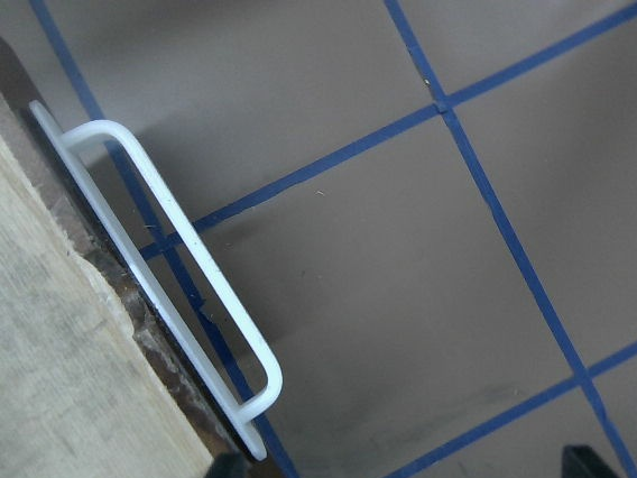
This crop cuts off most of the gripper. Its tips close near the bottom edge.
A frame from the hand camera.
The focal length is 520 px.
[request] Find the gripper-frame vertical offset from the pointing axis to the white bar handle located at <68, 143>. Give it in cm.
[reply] 11.1 cm up
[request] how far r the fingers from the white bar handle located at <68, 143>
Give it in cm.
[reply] around 21.6 cm
